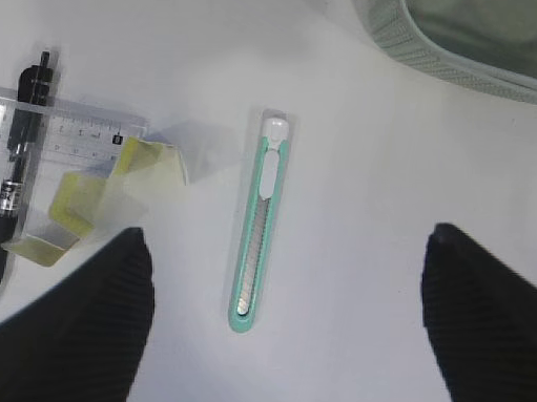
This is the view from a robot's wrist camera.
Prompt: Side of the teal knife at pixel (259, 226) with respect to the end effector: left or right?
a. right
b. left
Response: b

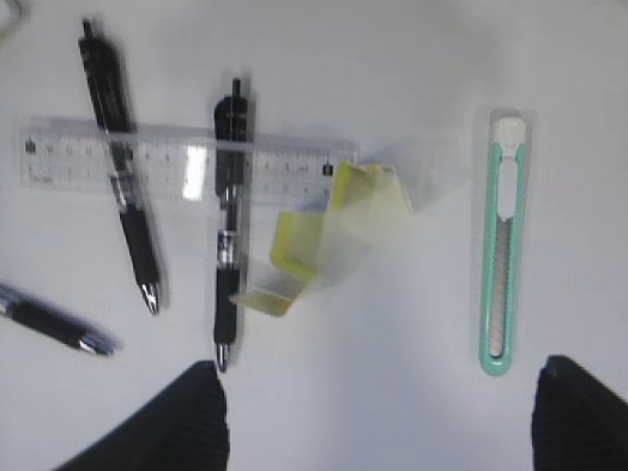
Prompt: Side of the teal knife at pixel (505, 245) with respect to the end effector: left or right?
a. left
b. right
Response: b

